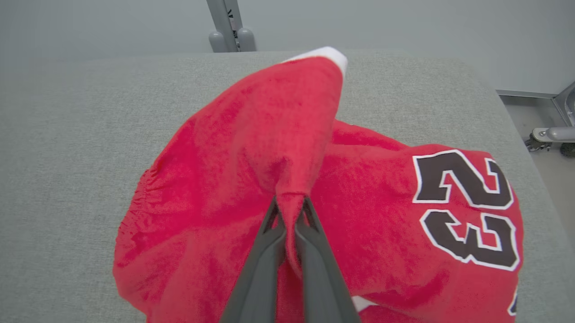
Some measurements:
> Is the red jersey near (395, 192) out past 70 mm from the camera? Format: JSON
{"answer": true}
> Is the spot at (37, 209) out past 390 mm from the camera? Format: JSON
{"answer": false}
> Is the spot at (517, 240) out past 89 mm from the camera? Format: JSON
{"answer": true}
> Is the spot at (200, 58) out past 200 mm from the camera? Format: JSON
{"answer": true}
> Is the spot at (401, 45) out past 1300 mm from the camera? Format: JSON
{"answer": false}
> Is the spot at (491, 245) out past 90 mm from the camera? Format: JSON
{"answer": true}
